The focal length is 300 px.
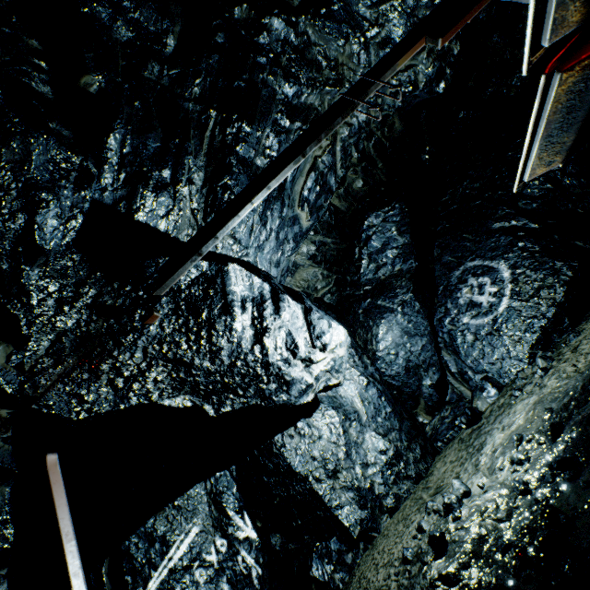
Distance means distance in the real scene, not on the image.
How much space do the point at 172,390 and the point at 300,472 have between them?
14.2 feet

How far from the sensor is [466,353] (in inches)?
321

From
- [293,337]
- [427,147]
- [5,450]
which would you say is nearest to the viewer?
[5,450]

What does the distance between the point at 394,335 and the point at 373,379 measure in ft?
4.83

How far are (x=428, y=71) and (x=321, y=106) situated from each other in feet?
6.69

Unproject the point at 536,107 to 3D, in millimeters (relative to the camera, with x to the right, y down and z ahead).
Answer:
(1543, -1201, 1889)

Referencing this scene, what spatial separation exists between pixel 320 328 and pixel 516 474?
11.6 ft

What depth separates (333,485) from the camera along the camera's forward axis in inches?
249

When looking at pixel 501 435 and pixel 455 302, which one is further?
pixel 455 302

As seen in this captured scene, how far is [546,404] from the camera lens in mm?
4691

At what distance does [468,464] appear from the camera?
18.3 ft

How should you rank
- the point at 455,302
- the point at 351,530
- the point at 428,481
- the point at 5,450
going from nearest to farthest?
1. the point at 5,450
2. the point at 351,530
3. the point at 428,481
4. the point at 455,302

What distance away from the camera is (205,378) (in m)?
3.59

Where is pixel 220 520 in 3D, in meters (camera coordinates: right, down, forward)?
(-1.43, 4.35, 5.70)

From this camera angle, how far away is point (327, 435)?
6.95 metres

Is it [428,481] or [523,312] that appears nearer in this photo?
[428,481]

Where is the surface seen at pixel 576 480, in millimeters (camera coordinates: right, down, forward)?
(3200, 2110, 3352)

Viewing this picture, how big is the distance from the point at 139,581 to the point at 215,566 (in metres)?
1.23

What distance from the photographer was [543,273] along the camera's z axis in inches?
274

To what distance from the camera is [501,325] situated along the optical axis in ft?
24.6

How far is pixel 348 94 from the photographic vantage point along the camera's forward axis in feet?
11.1

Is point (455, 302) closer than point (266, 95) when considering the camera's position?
No

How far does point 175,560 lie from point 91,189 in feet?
19.4
